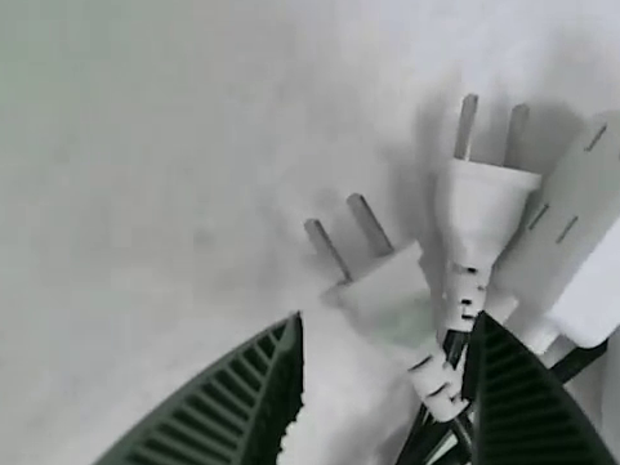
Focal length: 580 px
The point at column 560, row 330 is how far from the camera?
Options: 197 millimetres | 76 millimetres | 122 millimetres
122 millimetres
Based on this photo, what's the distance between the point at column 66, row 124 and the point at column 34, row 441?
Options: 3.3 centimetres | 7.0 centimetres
7.0 centimetres
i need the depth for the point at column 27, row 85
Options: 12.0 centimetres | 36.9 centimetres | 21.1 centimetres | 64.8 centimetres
12.0 centimetres
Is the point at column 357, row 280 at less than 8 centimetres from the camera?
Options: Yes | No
No
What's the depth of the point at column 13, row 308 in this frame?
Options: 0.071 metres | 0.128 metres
0.128 metres
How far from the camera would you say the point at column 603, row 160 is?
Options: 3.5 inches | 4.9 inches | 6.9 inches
4.9 inches
